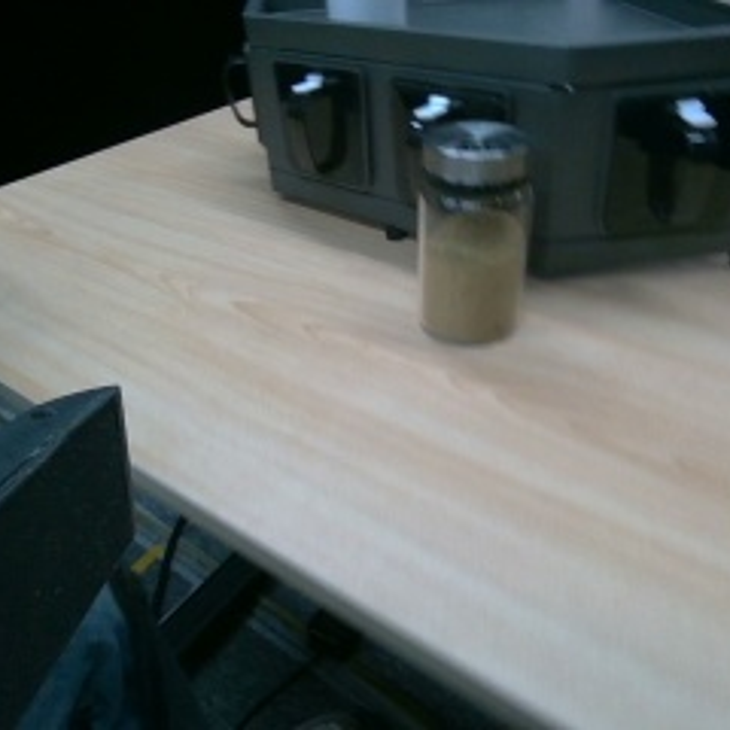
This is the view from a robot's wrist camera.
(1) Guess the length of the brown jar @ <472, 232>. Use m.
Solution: 0.119 metres
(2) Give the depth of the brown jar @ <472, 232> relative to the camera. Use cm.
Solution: 34.3 centimetres
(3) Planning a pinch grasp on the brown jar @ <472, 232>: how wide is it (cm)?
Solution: 5.8 centimetres
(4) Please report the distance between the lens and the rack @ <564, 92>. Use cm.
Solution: 34.8 centimetres
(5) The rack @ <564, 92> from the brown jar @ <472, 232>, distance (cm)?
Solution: 9.0 centimetres
